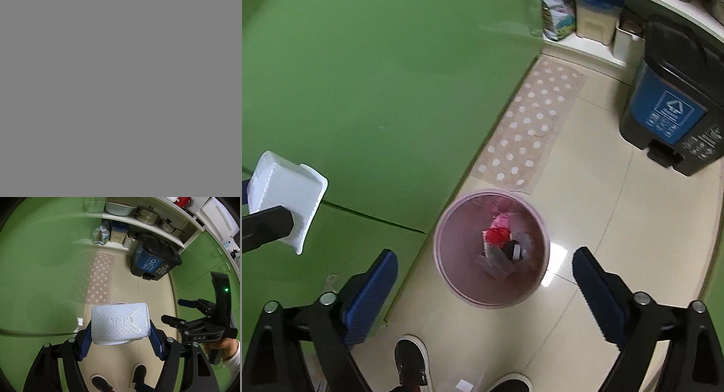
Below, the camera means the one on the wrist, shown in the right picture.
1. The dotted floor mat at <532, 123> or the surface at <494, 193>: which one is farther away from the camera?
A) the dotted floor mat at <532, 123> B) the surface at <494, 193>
A)
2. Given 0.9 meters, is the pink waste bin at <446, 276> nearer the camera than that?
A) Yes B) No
A)
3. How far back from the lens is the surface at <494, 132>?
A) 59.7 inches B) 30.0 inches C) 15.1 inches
B)
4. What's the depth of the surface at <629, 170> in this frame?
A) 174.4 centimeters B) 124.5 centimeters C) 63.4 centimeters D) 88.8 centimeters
C)
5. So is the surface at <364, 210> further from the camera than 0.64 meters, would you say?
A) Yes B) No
B)
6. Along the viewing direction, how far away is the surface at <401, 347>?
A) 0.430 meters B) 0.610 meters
B)
